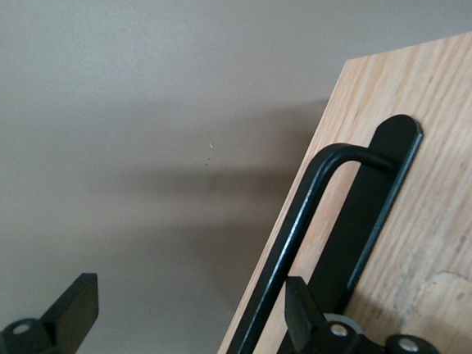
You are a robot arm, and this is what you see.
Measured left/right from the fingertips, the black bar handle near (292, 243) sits 4.7 centimeters to the right.
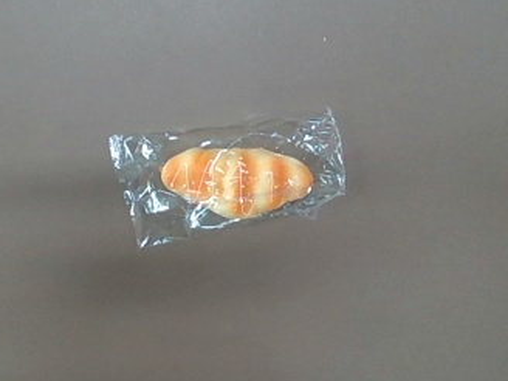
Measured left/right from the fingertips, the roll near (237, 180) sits 6.6 centimeters to the right.
